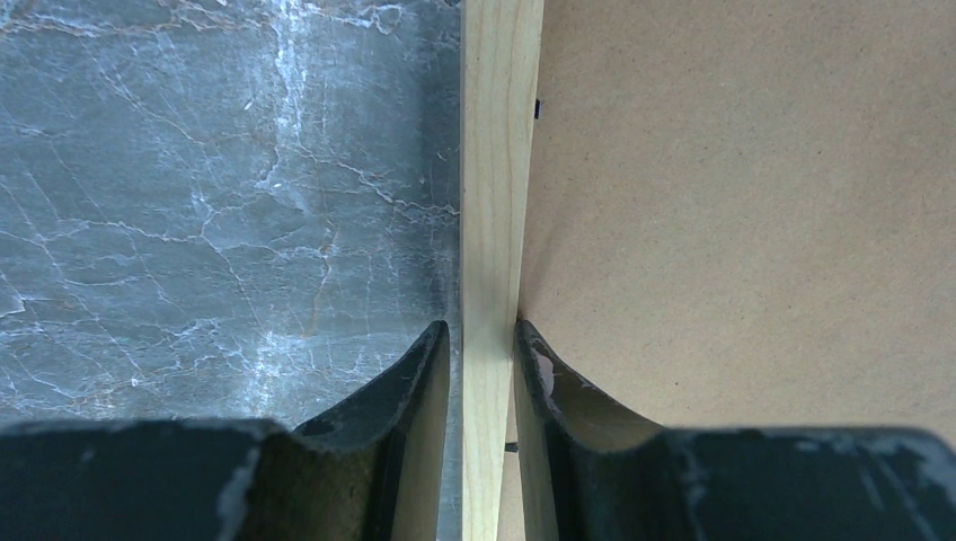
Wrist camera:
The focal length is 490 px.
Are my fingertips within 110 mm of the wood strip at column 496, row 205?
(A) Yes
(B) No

A

